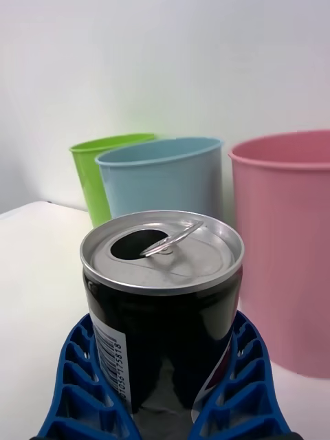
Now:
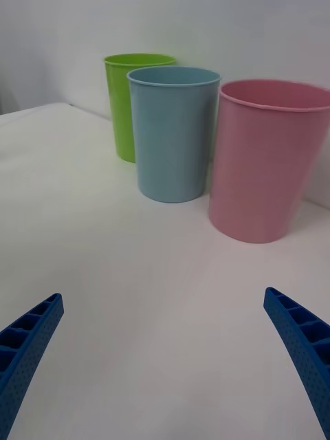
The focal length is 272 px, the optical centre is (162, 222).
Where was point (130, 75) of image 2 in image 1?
[100, 158]
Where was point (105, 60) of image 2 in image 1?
[72, 148]
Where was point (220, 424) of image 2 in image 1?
out of view
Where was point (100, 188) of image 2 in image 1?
[82, 310]
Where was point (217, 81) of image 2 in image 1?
[218, 146]
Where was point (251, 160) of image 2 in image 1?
[315, 251]
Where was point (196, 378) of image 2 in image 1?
out of view
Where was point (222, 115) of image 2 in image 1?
[246, 189]
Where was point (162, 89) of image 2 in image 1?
[146, 167]
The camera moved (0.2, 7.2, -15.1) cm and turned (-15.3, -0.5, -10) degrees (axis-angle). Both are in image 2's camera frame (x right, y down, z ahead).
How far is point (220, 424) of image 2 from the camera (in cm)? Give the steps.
Same point in image 1: out of view, so can't triangulate
Depth by eye ≈ 25.8 cm
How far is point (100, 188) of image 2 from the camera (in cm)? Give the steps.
Same point in image 1: (82, 310)
Lens distortion: small
With the camera's turn undone = (82, 310) rotated by (15.3, 0.5, 10) degrees = (81, 221)
Parallax in y = 221 − 188 = 33 px
Pixels from centre = 221 − 222 = -1 px
Depth = (focal length × move down − pixels from centre × move ahead) / parallax = (272 × 7.2 − (-1) × (-15.1)) / 33 = (1958.4 − 15.1) / 33 = 1943.3 / 33 = 58.9 cm
